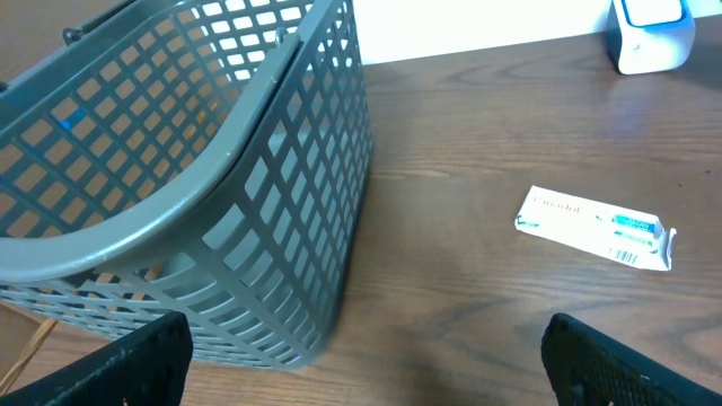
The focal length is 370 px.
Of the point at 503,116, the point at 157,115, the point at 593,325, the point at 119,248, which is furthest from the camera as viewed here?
the point at 503,116

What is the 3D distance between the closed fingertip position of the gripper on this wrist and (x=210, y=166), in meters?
0.10

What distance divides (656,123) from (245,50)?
560 millimetres

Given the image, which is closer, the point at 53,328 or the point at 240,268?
the point at 240,268

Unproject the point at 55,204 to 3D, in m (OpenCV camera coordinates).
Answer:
(-0.289, 0.001, 0.339)

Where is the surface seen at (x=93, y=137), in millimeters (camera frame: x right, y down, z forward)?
(-283, -69, 378)

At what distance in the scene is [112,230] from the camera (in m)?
0.14

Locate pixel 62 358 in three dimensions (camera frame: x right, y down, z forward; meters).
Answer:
(-0.368, 0.189, 0.442)

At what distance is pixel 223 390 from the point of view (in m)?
0.37

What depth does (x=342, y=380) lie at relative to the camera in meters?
0.35

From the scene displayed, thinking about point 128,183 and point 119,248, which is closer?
point 119,248

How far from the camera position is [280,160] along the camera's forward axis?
0.759 feet

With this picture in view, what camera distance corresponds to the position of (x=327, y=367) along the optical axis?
0.36 metres

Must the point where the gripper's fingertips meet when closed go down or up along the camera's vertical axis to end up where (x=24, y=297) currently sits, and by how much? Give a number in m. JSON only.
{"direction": "down", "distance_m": 0.029}

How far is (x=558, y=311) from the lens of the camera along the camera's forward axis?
345 mm

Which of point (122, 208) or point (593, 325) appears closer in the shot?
point (593, 325)

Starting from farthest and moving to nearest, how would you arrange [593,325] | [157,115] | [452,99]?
[452,99] → [157,115] → [593,325]

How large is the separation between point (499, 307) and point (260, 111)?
0.30 m

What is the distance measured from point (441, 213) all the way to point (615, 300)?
0.20 m

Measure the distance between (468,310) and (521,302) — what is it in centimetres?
5.2

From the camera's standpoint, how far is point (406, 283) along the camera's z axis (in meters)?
0.40

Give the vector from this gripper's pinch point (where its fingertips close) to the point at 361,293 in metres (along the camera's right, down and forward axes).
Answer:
(-0.002, 0.066, 0.308)

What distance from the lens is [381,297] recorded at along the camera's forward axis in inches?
15.60

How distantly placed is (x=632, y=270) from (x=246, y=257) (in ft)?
1.19

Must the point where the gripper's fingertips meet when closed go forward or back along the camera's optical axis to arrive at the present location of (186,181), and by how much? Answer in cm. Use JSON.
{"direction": "forward", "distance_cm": 5.4}

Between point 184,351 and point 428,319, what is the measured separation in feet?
0.99

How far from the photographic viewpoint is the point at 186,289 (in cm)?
20.4
